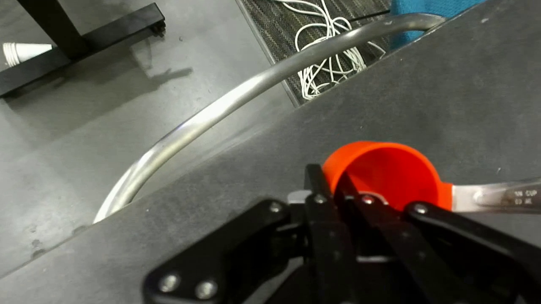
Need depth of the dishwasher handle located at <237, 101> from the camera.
14.4 inches

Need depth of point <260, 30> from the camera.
47.2 inches

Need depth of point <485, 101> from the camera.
14.7 inches

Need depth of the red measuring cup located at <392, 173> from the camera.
7.1 inches

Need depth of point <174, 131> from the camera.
13.4 inches

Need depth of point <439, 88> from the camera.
13.9 inches

